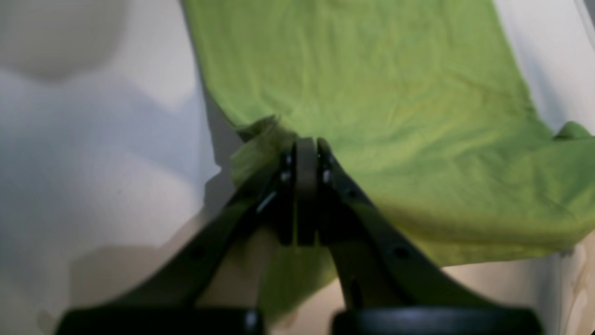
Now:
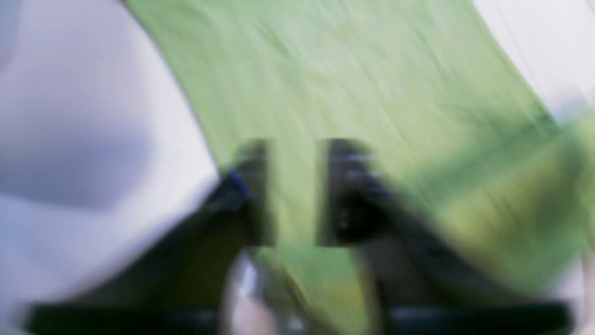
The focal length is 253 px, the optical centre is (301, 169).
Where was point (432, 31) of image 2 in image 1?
out of view
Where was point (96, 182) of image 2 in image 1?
[48, 47]
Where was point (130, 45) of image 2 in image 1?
out of view
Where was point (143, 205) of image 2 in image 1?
[110, 88]
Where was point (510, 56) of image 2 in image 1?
[510, 31]
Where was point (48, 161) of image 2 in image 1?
out of view
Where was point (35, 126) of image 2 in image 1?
out of view
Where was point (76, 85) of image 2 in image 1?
out of view
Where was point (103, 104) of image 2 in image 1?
out of view
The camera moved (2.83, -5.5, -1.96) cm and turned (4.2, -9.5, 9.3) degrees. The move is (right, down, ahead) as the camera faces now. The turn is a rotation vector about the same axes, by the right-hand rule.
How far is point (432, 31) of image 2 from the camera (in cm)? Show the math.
Same point in image 1: out of view, so can't triangulate
Estimated depth ≈ 28.6 cm
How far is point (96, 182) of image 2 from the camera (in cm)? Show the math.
Same point in image 1: (48, 47)
Lens distortion: too large to triangulate
Estimated depth ≈ 22.2 cm
